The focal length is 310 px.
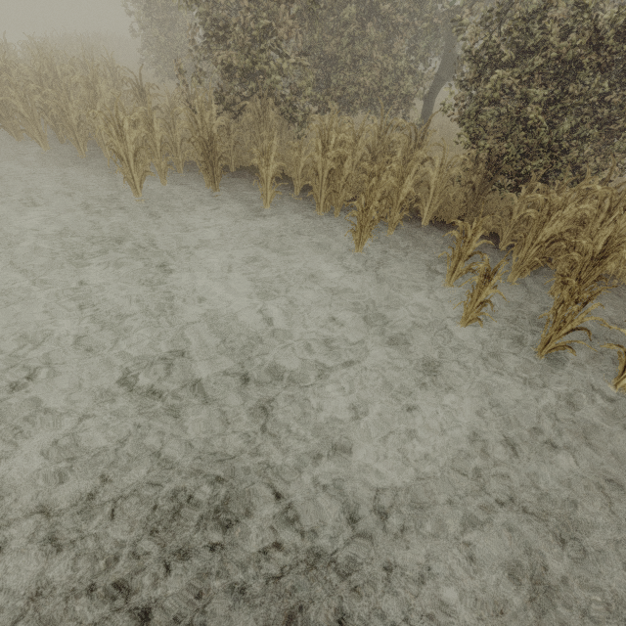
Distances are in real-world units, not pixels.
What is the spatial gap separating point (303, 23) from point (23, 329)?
940cm

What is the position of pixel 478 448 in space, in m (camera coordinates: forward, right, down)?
(3.29, 1.74, 1.42)

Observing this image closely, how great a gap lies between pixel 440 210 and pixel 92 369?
7.03m

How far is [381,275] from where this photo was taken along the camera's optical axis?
18.1 ft

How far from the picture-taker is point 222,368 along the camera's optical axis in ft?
12.5

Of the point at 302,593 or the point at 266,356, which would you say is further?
the point at 266,356

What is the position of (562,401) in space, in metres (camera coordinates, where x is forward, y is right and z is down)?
(3.81, 3.04, 1.08)

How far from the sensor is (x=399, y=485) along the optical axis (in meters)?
2.95

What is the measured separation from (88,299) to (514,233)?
7427 millimetres

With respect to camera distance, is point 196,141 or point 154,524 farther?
point 196,141

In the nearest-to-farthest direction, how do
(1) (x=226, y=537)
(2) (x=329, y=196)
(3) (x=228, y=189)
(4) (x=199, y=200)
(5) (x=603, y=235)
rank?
1. (1) (x=226, y=537)
2. (5) (x=603, y=235)
3. (2) (x=329, y=196)
4. (4) (x=199, y=200)
5. (3) (x=228, y=189)

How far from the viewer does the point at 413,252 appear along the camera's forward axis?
20.3 ft

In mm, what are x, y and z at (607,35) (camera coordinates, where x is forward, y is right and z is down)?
(4754, 4479, -4212)

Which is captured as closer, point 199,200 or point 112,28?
point 199,200

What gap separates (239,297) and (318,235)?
2466 mm

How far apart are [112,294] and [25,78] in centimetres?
956

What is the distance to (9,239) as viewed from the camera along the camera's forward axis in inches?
216

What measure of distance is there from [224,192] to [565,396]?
763 cm

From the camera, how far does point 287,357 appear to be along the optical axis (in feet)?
13.1

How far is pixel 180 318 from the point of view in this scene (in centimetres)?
439

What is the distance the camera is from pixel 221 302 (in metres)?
4.70

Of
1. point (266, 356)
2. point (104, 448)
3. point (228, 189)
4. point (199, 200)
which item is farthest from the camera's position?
point (228, 189)

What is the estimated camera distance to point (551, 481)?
3084 millimetres
